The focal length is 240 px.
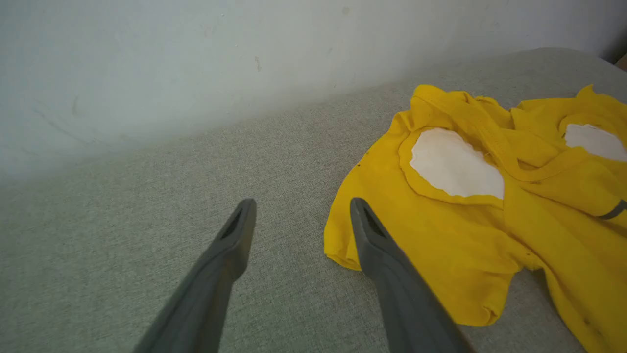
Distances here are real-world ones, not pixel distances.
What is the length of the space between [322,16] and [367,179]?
21.5 centimetres

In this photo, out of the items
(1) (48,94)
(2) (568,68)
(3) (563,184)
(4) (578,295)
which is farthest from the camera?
(2) (568,68)

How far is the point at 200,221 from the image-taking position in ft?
0.601

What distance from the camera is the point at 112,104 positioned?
29.3cm

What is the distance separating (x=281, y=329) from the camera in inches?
5.43

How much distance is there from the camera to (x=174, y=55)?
0.272 m

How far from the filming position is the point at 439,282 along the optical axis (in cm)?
14.2

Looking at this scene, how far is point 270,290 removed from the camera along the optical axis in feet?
0.494

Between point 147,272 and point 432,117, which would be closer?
point 147,272

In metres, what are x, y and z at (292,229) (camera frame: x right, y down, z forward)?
(-0.014, 0.042, 0.177)

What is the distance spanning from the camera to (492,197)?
0.170m

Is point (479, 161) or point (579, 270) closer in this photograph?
point (579, 270)

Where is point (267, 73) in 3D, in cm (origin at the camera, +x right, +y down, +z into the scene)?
(-6.1, -13.3, 32.6)

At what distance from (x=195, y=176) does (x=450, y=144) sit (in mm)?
223

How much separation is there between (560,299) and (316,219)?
0.520 feet

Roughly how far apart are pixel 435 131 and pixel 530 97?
0.673 feet

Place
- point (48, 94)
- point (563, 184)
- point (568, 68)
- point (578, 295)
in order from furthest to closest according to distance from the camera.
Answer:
point (568, 68), point (48, 94), point (563, 184), point (578, 295)

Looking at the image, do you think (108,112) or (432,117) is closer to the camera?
(432,117)

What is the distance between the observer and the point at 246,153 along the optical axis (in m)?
0.232

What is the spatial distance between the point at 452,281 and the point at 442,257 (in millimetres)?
15

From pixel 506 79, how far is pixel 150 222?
456 mm

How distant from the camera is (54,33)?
0.218 metres

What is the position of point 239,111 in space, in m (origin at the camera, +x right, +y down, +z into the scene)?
(-0.109, -0.090, 0.360)
